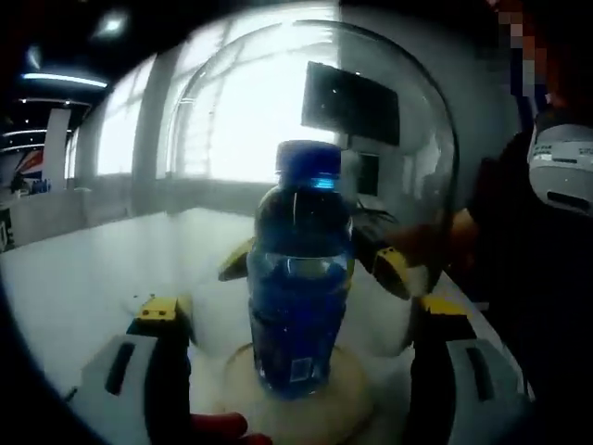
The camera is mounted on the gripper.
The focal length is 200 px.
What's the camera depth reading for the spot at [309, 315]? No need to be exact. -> Approx. 0.09 m
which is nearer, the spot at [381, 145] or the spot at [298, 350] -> The spot at [298, 350]
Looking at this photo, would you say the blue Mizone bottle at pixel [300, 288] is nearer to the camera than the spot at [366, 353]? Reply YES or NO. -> YES
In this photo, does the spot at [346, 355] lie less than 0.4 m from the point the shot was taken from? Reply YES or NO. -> YES
